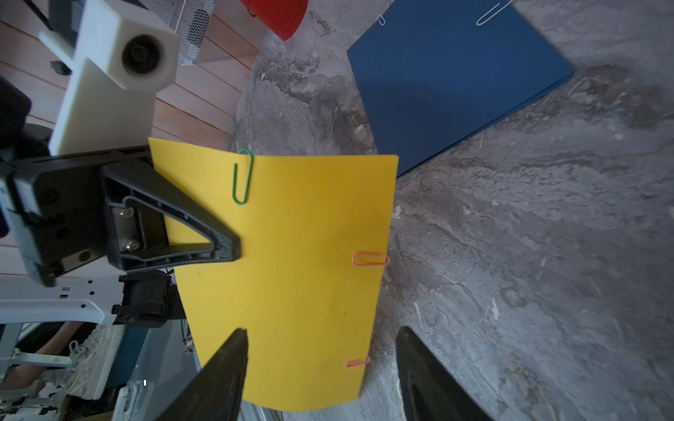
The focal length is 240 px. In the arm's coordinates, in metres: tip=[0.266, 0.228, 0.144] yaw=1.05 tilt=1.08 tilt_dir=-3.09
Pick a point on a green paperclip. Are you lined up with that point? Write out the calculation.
Green paperclip: at (249, 185)
Going straight down, the gripper lands at: (447, 325)
Gap right in the image: about -0.020 m
Gap up in the image: about 0.060 m
Image right, in the arm's axes = (cos(yaw), sin(yaw)) = (cos(1.05), sin(1.05)) = (0.498, 0.867)
Image up, in the arm's axes = (-sin(yaw), cos(yaw)) = (-0.867, 0.498)
Move = gap right * image right + gap up * image up = -0.020 * (0.498, 0.867) + 0.060 * (-0.867, 0.498) = (-0.062, 0.013) m
Goal = tip + move = (0.266, 0.228) + (-0.062, 0.013) = (0.204, 0.241) m
Distance to move = sqrt((-0.062)^2 + 0.013^2) = 0.063 m
Lined up (within 0.02 m)? 0.063 >= 0.02, so no
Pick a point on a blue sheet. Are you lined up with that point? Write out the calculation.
Blue sheet: at (445, 73)
Going straight down, the gripper lands at: (447, 325)
Gap right in the image: about 0.038 m
Gap up in the image: about 0.213 m
Image right, in the arm's axes = (cos(yaw), sin(yaw)) = (cos(1.05), sin(1.05)) = (0.498, 0.867)
Image up, in the arm's axes = (-sin(yaw), cos(yaw)) = (-0.867, 0.498)
Move = gap right * image right + gap up * image up = 0.038 * (0.498, 0.867) + 0.213 * (-0.867, 0.498) = (-0.166, 0.139) m
Goal = tip + move = (0.266, 0.228) + (-0.166, 0.139) = (0.100, 0.367) m
Distance to move = sqrt((-0.166)^2 + 0.139^2) = 0.217 m
Lined up (within 0.02 m)? 0.217 >= 0.02, so no
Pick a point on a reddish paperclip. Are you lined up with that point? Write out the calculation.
Reddish paperclip: at (359, 253)
Going straight down, the gripper lands at: (447, 325)
Gap right in the image: about 0.001 m
Gap up in the image: about 0.036 m
Image right, in the arm's axes = (cos(yaw), sin(yaw)) = (cos(1.05), sin(1.05)) = (0.498, 0.867)
Image up, in the arm's axes = (-sin(yaw), cos(yaw)) = (-0.867, 0.498)
Move = gap right * image right + gap up * image up = 0.001 * (0.498, 0.867) + 0.036 * (-0.867, 0.498) = (-0.031, 0.019) m
Goal = tip + move = (0.266, 0.228) + (-0.031, 0.019) = (0.235, 0.247) m
Distance to move = sqrt((-0.031)^2 + 0.019^2) = 0.036 m
Lined up (within 0.02 m)? 0.036 >= 0.02, so no
